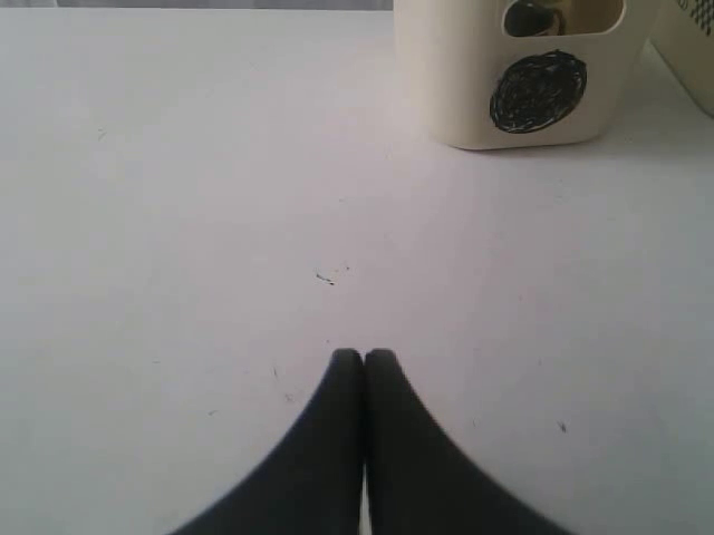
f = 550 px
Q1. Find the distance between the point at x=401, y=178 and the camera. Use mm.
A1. 388 millimetres

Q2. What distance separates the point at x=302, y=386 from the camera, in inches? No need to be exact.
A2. 10 inches

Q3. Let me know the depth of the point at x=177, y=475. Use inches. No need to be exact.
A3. 9 inches

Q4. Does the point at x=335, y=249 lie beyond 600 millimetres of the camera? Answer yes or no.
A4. no

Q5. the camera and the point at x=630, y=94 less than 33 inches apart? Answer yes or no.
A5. yes

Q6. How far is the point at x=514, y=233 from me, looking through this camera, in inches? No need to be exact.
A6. 14 inches

